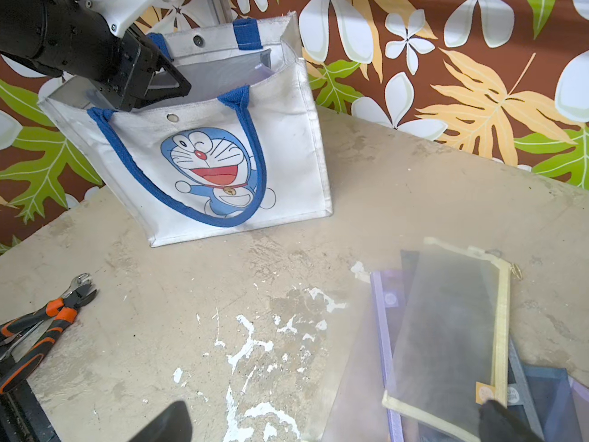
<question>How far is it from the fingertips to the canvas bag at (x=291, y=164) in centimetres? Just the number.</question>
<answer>38.9</answer>
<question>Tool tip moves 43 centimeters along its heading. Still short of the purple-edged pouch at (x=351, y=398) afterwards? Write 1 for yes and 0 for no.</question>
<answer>0</answer>
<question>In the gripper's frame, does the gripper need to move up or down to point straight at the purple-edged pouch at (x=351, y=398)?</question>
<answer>down</answer>
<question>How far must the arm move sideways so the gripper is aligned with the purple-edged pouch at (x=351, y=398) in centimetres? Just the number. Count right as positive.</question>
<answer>+2.0</answer>
